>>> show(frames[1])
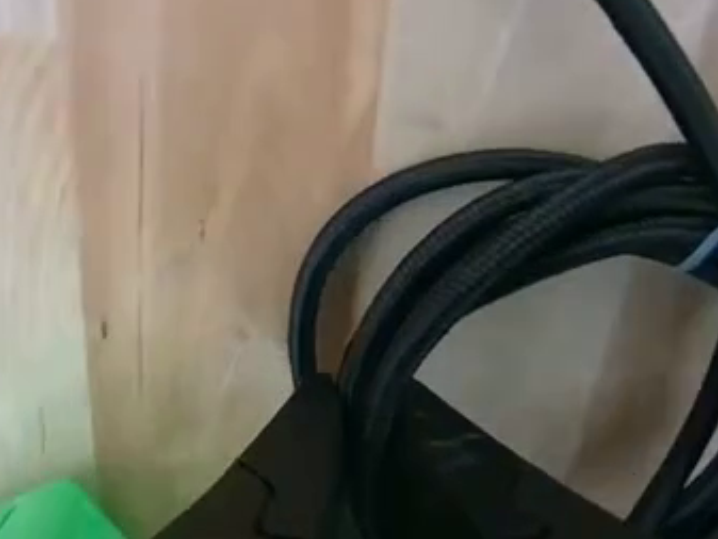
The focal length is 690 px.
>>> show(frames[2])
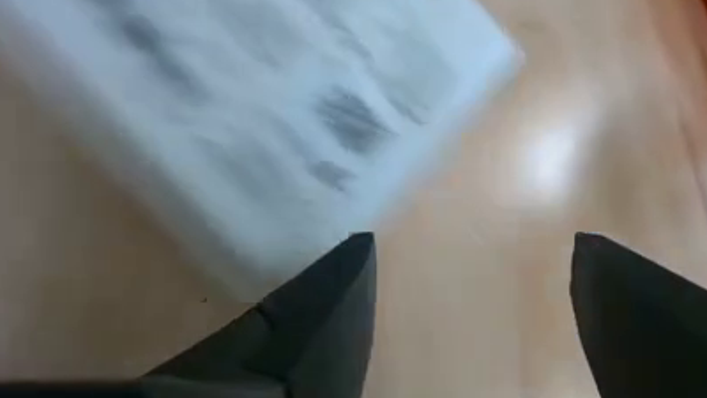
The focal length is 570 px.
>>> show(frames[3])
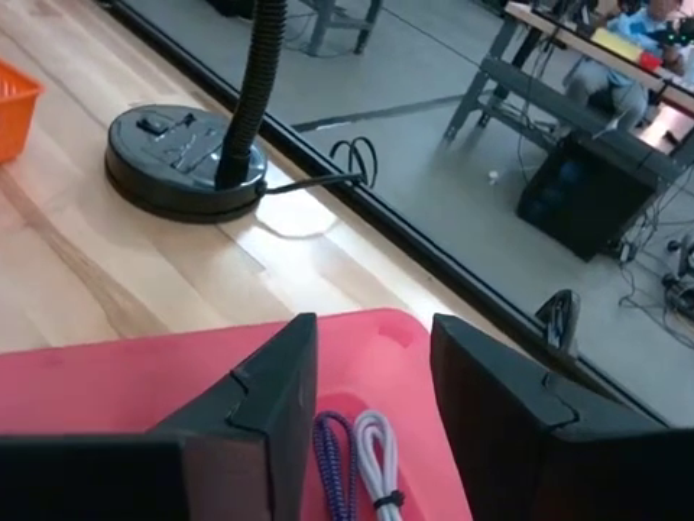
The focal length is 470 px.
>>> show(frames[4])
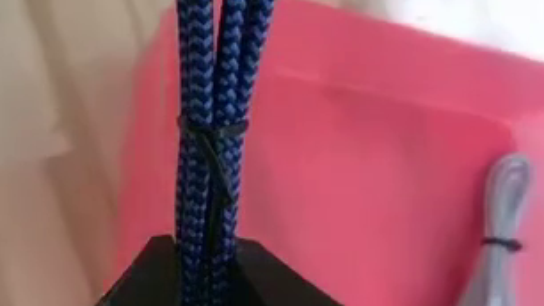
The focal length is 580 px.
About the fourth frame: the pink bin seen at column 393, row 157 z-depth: 324 mm
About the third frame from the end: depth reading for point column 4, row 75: 104 mm
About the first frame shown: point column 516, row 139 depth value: 103 mm
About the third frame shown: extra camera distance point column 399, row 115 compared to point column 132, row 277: 2662 mm
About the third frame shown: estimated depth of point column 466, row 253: 2064 mm
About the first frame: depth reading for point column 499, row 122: 102 mm
